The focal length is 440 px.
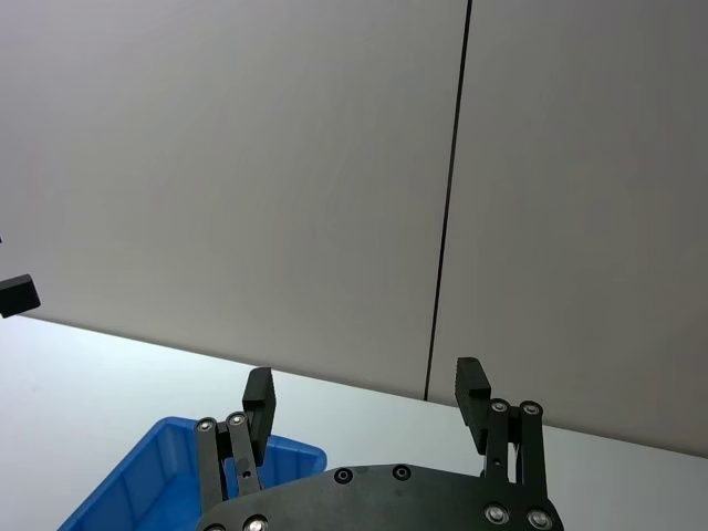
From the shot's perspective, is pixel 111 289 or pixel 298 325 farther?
pixel 111 289

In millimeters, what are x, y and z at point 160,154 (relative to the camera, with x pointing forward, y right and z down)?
(563, -249, -145)

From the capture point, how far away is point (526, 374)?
519 millimetres

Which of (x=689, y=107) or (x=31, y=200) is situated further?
(x=31, y=200)

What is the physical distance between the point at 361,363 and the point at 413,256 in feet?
0.571

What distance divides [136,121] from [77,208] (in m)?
0.180

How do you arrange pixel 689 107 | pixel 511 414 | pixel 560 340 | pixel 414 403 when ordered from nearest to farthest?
pixel 511 414
pixel 689 107
pixel 560 340
pixel 414 403

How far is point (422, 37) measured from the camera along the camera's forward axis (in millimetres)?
424

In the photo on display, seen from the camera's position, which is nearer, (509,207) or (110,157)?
(509,207)

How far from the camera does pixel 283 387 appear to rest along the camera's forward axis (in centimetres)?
59.7

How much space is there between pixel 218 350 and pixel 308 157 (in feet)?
1.089

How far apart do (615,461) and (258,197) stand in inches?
20.32

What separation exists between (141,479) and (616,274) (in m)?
0.507

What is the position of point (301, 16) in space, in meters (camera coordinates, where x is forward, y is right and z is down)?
(0.451, -0.053, -0.261)

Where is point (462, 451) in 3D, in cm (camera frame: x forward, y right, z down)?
(49.6, 12.6, 21.3)

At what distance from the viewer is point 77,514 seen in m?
0.340

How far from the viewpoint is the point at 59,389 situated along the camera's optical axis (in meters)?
0.572

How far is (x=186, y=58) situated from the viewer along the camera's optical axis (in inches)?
19.88

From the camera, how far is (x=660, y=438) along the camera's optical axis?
493 mm

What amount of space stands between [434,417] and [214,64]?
0.498m

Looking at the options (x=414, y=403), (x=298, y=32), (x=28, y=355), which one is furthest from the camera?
(x=28, y=355)

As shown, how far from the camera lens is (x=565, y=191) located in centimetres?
43.2

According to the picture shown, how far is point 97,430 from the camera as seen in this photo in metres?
0.516
